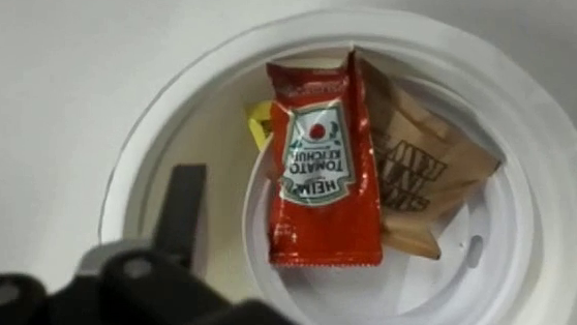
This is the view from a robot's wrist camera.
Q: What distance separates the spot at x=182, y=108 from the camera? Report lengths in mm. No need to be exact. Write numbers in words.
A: Two hundred twenty-one millimetres.
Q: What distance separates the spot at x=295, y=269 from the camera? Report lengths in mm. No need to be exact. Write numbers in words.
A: Two hundred forty-three millimetres.
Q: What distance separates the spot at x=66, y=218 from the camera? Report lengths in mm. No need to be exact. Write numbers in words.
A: Two hundred eighty-eight millimetres.
